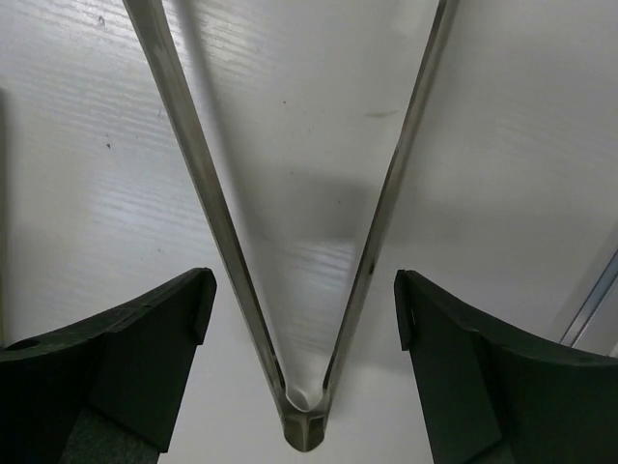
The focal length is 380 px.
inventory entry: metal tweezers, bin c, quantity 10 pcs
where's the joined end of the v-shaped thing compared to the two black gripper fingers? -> it's between the two black fingers.
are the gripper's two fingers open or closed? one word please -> open
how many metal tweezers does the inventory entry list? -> 10 pcs
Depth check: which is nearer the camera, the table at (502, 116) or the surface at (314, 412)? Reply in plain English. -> The table at (502, 116), I think.
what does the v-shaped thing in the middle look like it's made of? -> it looks like it's made of shiny metal.
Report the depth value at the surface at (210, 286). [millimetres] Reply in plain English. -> It's roughly 156 millimeters from the lens.
